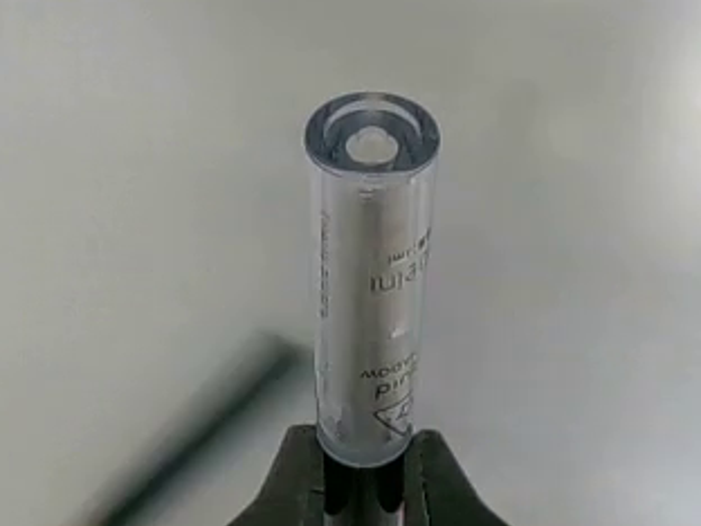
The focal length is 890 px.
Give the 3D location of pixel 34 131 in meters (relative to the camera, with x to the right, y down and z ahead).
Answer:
(-0.098, -0.041, 0.282)

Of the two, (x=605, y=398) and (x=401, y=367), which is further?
(x=605, y=398)

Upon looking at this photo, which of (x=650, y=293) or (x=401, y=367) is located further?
(x=650, y=293)

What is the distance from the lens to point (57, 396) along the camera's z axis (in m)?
0.296

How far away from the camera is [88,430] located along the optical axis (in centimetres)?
29.5

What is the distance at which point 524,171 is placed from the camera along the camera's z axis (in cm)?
24.3

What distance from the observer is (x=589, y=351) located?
0.246 meters

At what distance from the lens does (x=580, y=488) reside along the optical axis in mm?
253

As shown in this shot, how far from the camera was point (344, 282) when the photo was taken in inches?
4.09

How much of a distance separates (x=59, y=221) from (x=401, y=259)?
0.680ft

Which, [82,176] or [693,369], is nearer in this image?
[693,369]

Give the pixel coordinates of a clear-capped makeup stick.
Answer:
(371, 275)

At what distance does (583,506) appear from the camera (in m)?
0.254

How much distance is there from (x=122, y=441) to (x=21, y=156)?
97mm

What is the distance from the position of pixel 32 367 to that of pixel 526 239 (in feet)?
0.553

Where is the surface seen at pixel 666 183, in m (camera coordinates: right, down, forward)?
(0.084, -0.021, 0.234)

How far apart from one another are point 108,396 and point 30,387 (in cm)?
2.9

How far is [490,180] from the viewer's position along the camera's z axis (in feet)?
0.809
